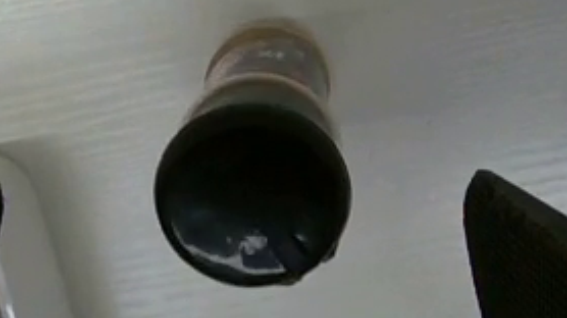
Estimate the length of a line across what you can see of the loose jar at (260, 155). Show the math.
Actual size ≈ 3.8 cm
Edge pixels: (155, 176), (337, 141)
Apparent size = √((337 − 155)² + (176 − 141)²) = 185 px
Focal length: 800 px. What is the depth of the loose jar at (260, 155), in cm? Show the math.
Depth = focal length × actual size / apparent size = 800 × 3.8 / 185 = 16.4 cm
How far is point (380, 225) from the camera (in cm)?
27.4
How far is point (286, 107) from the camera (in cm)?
16.4
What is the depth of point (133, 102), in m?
0.268
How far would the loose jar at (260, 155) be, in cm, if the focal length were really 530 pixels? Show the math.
Depth = focal length × actual size / apparent size = 530 × 3.8 / 185 = 10.9 cm
